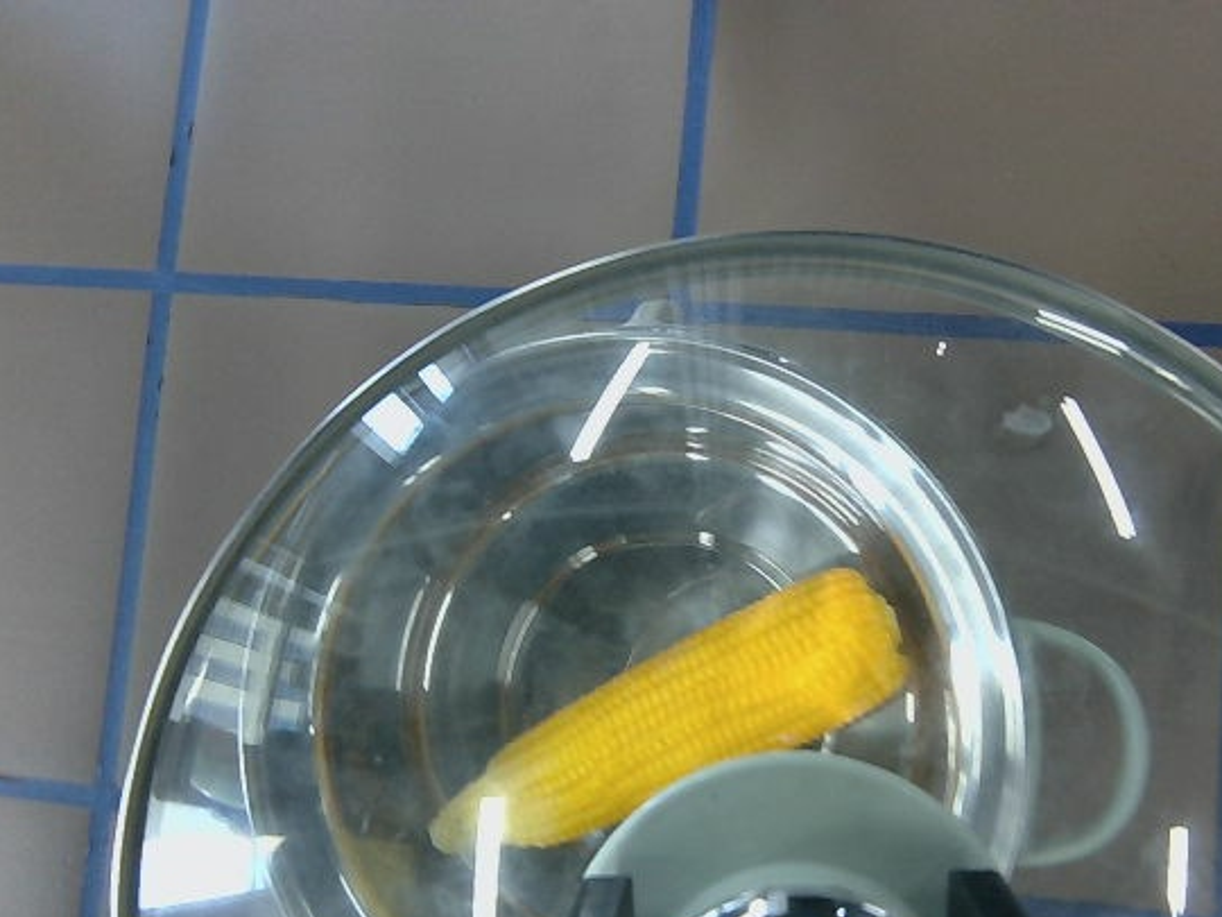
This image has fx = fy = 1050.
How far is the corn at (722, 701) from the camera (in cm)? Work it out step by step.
Real span ~ 14.4 cm
Edges: (434, 846), (894, 616)
Apparent span = sqrt((894 - 434)**2 + (846 - 616)**2) = 514 px
Depth = focal length * real span / apparent span = 1050 * 14.4 / 514 = 29.4 cm
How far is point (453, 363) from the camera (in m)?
0.21
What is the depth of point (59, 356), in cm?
49.3
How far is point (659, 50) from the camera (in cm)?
46.8
